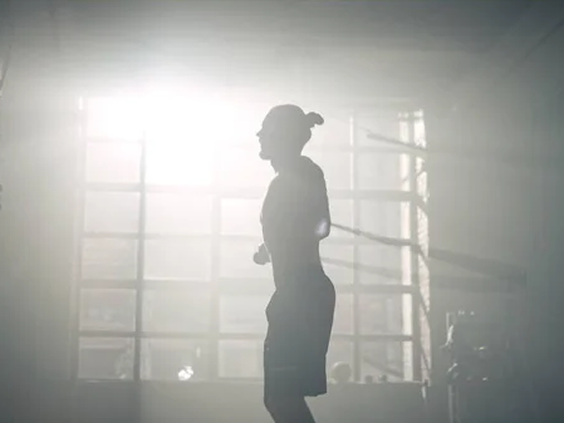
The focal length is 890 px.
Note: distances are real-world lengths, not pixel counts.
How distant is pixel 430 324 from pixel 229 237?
6.78 feet

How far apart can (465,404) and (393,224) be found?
5839 mm

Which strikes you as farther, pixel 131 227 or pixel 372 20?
pixel 131 227

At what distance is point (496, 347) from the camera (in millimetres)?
7557

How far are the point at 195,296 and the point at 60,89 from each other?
2.37 meters

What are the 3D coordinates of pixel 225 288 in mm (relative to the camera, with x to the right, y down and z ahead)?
(-543, 736, 8564)

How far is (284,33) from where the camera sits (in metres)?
7.60

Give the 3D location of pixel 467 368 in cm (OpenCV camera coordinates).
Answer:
(153, 129, 741)

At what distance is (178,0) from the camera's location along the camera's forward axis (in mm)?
6983

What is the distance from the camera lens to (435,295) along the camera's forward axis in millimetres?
8442

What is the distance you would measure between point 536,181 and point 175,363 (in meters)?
11.7

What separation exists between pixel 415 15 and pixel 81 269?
3865mm

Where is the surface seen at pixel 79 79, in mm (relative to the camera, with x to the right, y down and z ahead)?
(-1943, -1268, 8519)

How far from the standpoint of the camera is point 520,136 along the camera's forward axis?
27.6ft

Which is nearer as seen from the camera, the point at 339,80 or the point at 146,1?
the point at 146,1

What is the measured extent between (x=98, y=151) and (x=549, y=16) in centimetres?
428

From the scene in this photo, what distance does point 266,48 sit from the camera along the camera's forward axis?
798 cm

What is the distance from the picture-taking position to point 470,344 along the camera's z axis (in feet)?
24.7

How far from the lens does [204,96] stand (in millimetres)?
8977

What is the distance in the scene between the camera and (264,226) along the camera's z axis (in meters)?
3.79
